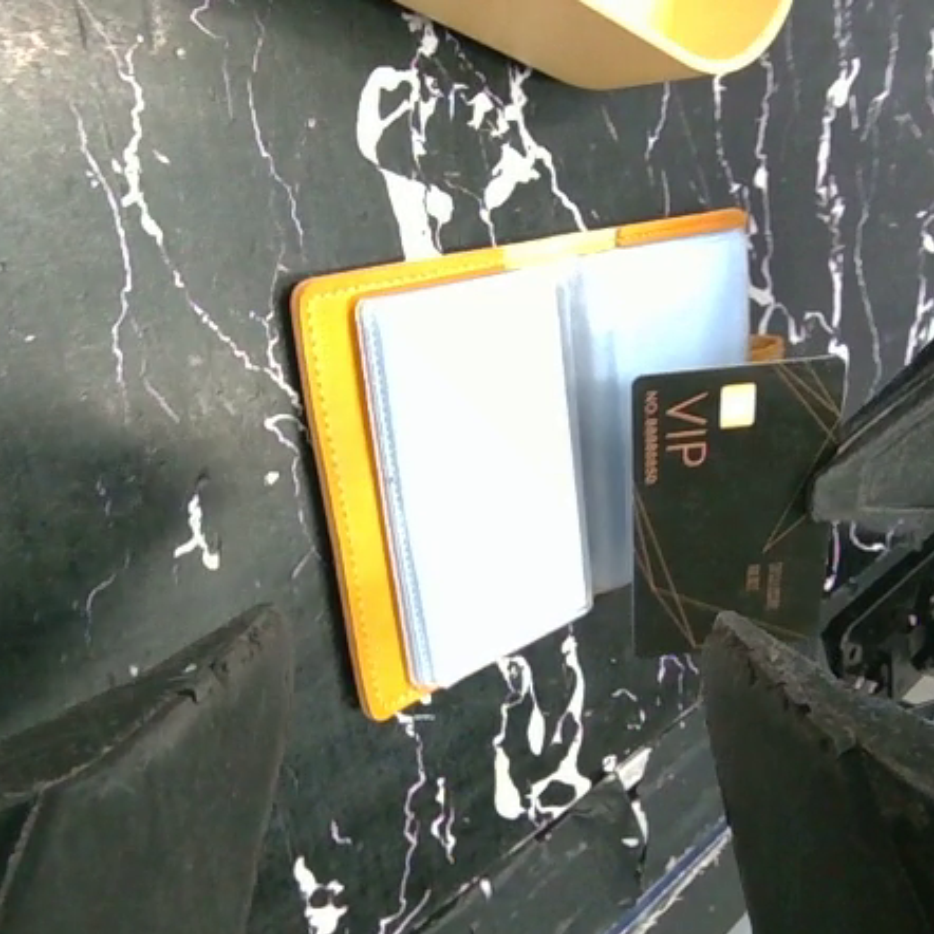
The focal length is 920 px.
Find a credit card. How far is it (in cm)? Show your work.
Location: (732, 427)
Opposite edges: (634, 507), (806, 507)
Span in pixels = 806 - 634 = 172 px
True span ≈ 4.5 cm
Depth = focal length * true span / span in pixels = 920 * 4.5 / 172 = 24.1 cm
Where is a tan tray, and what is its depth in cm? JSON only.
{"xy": [607, 43], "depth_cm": 18.8}
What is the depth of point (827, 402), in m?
0.23
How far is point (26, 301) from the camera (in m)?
0.15
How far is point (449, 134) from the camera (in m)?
0.21
